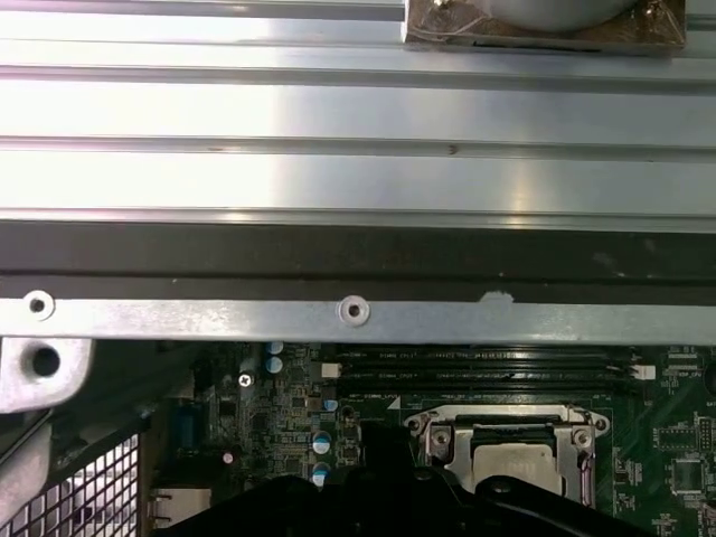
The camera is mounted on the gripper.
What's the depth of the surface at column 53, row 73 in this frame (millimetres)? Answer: Estimated at 243 millimetres.
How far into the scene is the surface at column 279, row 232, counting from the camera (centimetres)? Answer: 7 centimetres or so.
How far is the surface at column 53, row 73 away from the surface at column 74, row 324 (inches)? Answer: Best guess: 10 inches.
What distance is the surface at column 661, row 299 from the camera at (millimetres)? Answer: 73 millimetres, roughly.
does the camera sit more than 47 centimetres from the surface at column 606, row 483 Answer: No.
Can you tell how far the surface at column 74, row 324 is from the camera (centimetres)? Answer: It's about 7 centimetres away.
